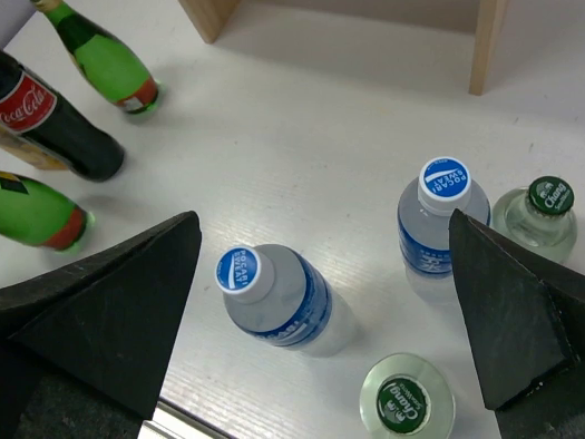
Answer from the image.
<question>Given the gripper's current pointing direction, how far ahead of the fingertips is the cap at (444, 179)?</question>
<answer>Roughly 7.5 cm</answer>
<question>Would the gripper still be short of the Coca-Cola bottle at (10, 94) after advancing 35 cm in the direction it points? Write 1 for yes and 0 for no.</question>
<answer>0</answer>
<question>For alignment with the cap at (444, 179), is a rightward move of the end effector required? Write 1 for yes and 0 for no.</question>
<answer>1</answer>
